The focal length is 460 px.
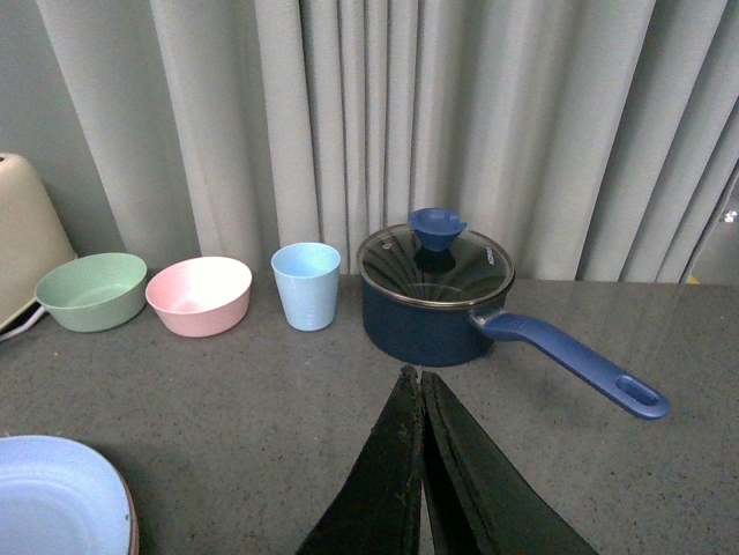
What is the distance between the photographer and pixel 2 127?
1.806 ft

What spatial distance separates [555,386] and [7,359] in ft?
1.919

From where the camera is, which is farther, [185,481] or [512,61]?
[512,61]

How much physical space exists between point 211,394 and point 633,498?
0.382 meters

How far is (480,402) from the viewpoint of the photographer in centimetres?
44.7

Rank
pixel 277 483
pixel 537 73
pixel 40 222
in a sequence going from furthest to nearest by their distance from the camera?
1. pixel 40 222
2. pixel 537 73
3. pixel 277 483

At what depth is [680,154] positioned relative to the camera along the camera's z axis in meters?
0.532

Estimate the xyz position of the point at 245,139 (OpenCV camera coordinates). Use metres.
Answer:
(-0.154, -0.177, 0.565)

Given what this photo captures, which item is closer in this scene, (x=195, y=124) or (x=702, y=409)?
(x=702, y=409)

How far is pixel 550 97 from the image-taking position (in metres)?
0.543

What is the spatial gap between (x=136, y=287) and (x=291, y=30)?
0.340 metres

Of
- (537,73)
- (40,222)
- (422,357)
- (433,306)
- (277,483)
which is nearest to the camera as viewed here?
(277,483)

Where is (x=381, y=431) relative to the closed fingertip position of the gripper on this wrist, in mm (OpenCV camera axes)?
(-6, 3, -23)

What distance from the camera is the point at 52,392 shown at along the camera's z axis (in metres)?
0.454

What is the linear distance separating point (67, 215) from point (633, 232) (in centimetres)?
76.2

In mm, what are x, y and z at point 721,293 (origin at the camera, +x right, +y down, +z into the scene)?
(482, 14, 626)

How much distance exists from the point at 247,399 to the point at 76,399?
6.59 inches

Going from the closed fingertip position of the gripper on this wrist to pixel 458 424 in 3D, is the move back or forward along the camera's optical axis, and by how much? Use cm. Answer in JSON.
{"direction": "back", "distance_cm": 2.1}

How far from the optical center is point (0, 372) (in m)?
0.476

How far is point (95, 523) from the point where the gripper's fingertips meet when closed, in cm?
33.6

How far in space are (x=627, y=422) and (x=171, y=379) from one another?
45.0 cm

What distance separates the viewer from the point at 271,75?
0.495 meters

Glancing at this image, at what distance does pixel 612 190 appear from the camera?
573 millimetres

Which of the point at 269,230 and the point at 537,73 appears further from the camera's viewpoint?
the point at 269,230

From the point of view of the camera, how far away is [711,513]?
1.162 ft

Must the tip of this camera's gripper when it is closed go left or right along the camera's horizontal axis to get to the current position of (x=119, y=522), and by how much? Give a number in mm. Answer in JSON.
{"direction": "left", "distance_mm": 178}

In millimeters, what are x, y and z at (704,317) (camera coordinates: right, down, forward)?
(425, 43, 578)
